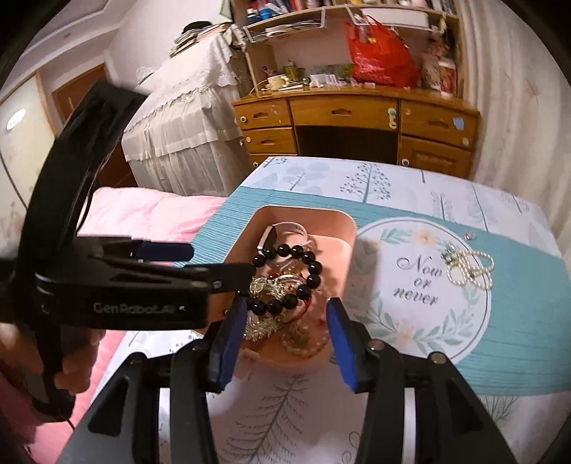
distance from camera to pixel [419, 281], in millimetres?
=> 209 mm
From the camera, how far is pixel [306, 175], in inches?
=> 15.6 in
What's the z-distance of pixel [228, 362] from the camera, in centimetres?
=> 7.7 cm
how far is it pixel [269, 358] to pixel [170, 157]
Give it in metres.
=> 1.610 m
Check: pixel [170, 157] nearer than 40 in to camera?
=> No
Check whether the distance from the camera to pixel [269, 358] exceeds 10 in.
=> No
